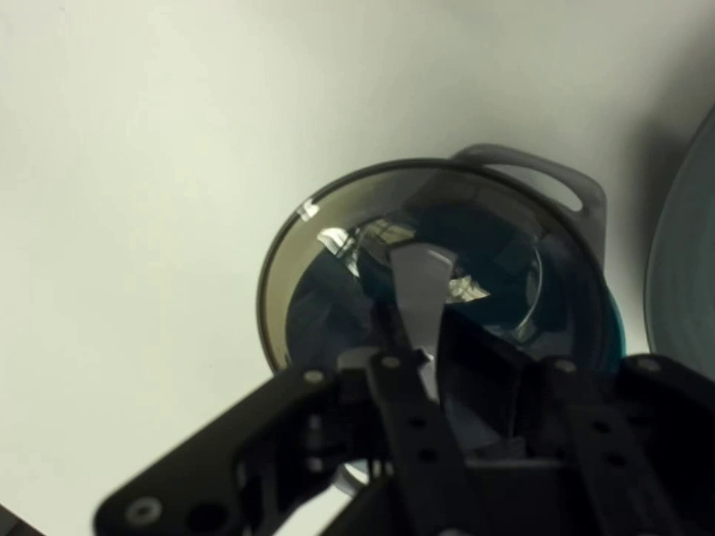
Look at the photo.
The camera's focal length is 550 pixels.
Prompt: Who is nearer to the camera, the spot at x=97, y=181 or the lid located at x=330, y=298?
Response: the lid located at x=330, y=298

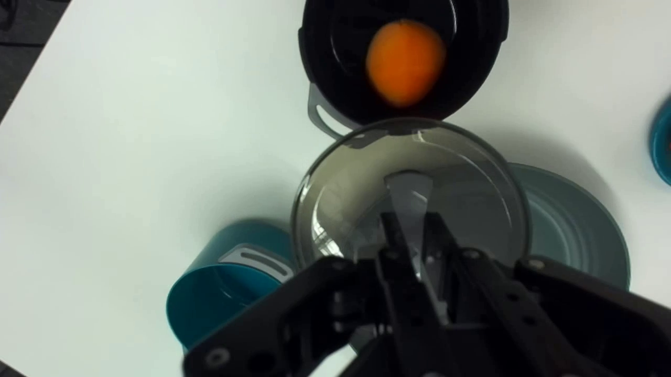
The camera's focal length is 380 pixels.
Prompt: Who is nearer to the camera, the black pot located at x=331, y=93 or the lid located at x=472, y=193?
Response: the lid

